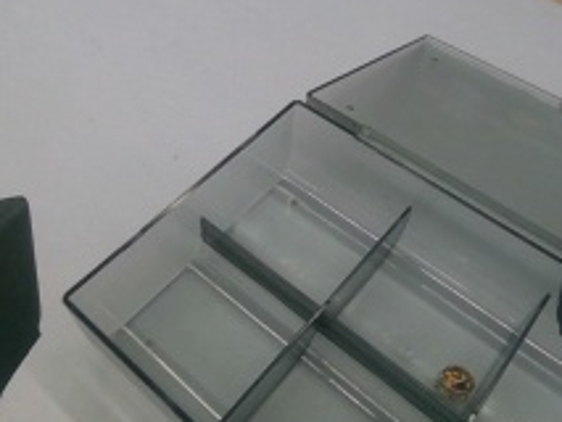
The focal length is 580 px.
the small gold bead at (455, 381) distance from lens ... 8.6 in
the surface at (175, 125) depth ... 11.4 in
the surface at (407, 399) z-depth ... 8.4 in
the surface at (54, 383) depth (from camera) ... 8.4 in
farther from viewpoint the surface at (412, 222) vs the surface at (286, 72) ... The surface at (286, 72)
